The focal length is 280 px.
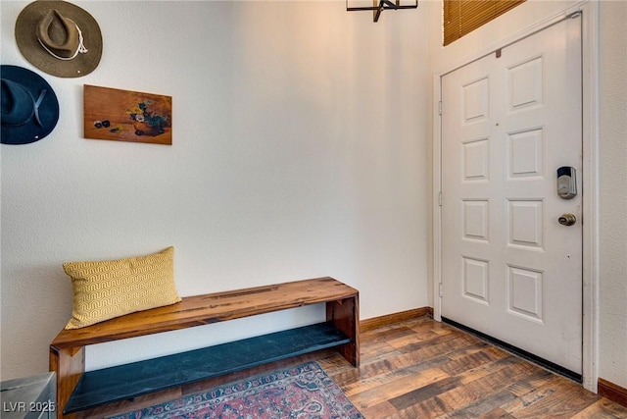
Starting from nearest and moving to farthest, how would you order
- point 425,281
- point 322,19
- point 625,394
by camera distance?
point 625,394, point 322,19, point 425,281

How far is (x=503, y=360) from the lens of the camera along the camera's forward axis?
1788mm

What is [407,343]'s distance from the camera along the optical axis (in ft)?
6.61

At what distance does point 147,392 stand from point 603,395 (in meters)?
2.31

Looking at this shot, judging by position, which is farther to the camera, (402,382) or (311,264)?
(311,264)

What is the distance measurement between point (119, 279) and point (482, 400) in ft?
6.36

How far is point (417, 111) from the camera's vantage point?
2.41 m

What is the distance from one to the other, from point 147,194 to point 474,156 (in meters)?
2.26

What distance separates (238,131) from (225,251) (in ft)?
2.56

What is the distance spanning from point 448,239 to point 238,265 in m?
1.69

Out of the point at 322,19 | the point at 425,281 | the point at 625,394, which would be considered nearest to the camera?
the point at 625,394

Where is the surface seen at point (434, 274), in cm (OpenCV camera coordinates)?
(105, 56, 243)

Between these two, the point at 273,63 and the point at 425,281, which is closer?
the point at 273,63

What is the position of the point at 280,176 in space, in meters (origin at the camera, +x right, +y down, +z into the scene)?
(-0.23, -0.23, 1.94)

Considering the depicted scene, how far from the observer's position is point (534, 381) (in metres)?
1.58

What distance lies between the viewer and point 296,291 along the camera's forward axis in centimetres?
177

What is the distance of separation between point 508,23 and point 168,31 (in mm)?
2170

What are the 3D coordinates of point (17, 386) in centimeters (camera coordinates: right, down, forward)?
(-86, 51, 81)

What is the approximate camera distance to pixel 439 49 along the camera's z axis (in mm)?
2346

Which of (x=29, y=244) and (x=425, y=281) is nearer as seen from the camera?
(x=29, y=244)

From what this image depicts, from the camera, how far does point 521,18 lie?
5.82 ft

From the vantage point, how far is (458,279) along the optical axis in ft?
7.39

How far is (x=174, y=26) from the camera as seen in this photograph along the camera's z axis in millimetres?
1674
